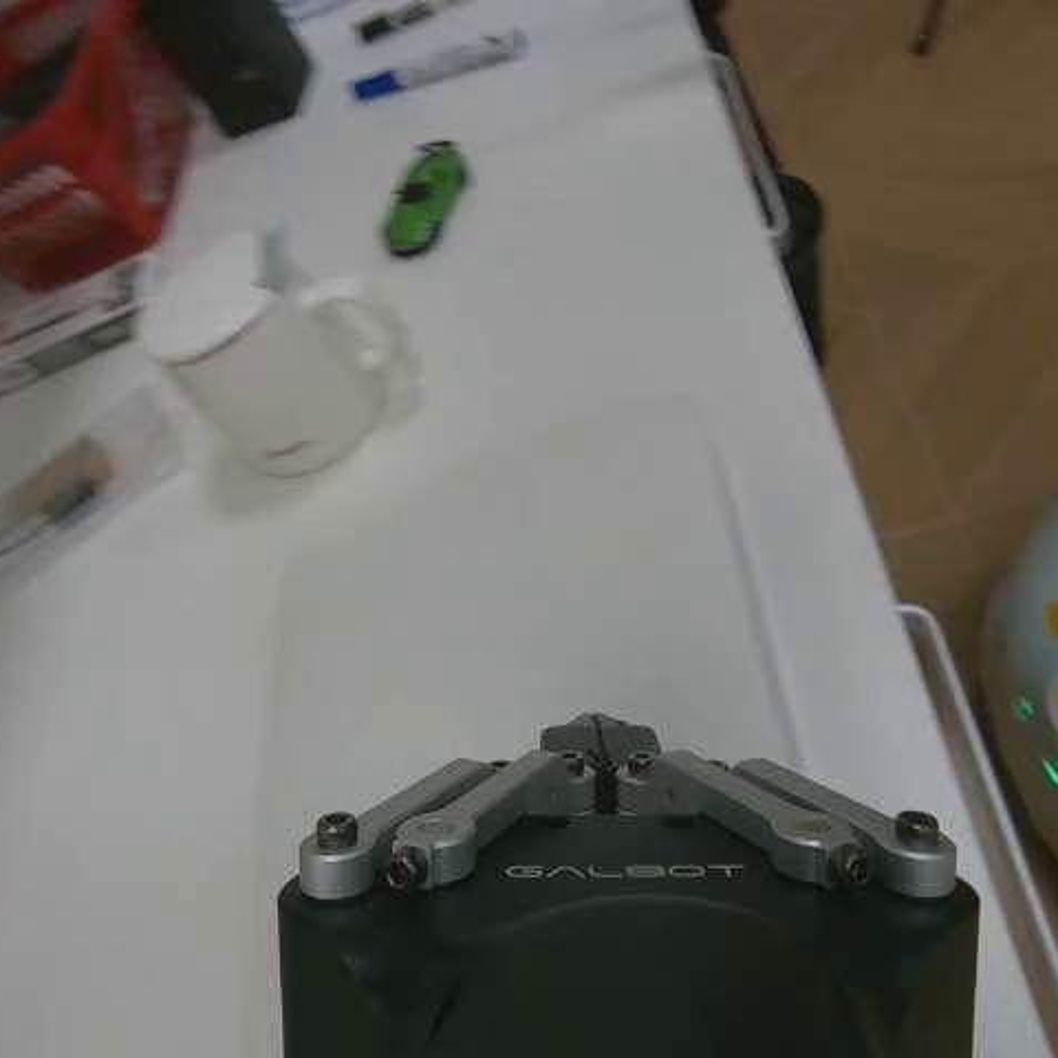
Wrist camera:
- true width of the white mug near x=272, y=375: 10.3 cm
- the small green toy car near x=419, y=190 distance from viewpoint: 53.9 cm
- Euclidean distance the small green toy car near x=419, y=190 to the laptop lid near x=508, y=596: 30.1 cm
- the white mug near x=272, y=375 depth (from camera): 41.0 cm
